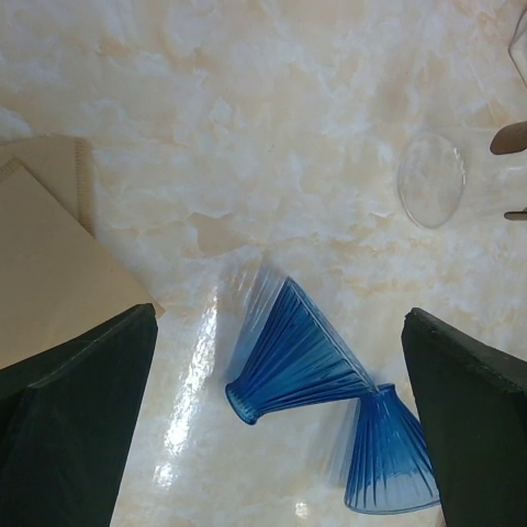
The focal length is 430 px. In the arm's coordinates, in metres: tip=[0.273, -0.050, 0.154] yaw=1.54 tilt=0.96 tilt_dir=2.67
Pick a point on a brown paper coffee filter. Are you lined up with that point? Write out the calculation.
Brown paper coffee filter: pixel (15, 280)
Spot straight below the gripper: (162, 289)
Error right in the picture: about -0.080 m
Error up in the picture: about 0.010 m
Picture right, in the arm's axes = (cos(yaw), sin(yaw)) = (cos(1.54), sin(1.54)) = (0.031, 1.000)
Picture up, in the arm's axes = (-sin(yaw), cos(yaw)) = (-1.000, 0.031)
Move = error right * picture right + error up * picture up = -0.080 * (0.031, 1.000) + 0.010 * (-1.000, 0.031) = (-0.012, -0.080) m
Target = tip + move = (0.273, -0.050) + (-0.012, -0.080) = (0.261, -0.130) m
Distance to move = sqrt((-0.012)^2 + (-0.080)^2) = 0.081 m
Lined up (within 0.02 m)? 0.081 >= 0.02, so no
